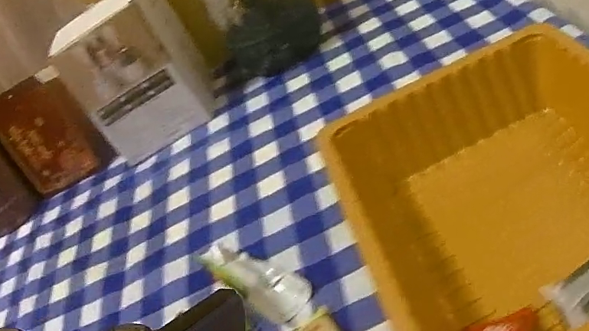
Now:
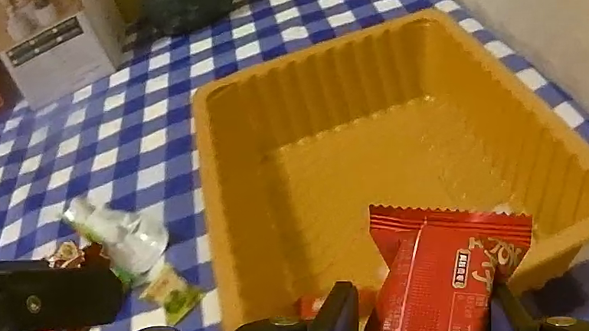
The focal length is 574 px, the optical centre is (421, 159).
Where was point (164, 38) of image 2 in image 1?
[256, 79]
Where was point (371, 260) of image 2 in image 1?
[525, 280]
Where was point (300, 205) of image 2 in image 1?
[442, 234]
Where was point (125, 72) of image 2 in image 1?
[223, 118]
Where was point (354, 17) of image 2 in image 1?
[450, 36]
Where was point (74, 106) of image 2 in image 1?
[175, 158]
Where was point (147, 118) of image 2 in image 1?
[258, 162]
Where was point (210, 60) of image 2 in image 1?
[311, 97]
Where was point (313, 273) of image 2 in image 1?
[470, 300]
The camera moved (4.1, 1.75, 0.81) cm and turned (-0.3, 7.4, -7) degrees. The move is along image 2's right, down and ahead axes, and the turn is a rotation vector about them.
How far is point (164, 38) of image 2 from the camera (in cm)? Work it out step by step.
In image 1: (256, 79)
Lens distortion: too large to triangulate
Estimated depth ≈ 66.8 cm
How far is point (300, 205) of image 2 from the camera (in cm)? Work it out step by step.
In image 1: (442, 234)
Lens distortion: small
With the camera's turn undone = (442, 234) rotated by (0.3, -7.4, 7) degrees = (359, 229)
Parallax in x = 359 - 300 = 59 px
Pixels from centre = 359 - 421 = -62 px
Depth = (focal length × move right - pixels from centre × move ahead) / parallax = (574 × 4.1 - (-62) × 0.81) / 59 = (2353.4 - (-50.22)) / 59 = 2403.62 / 59 = 40.7 cm
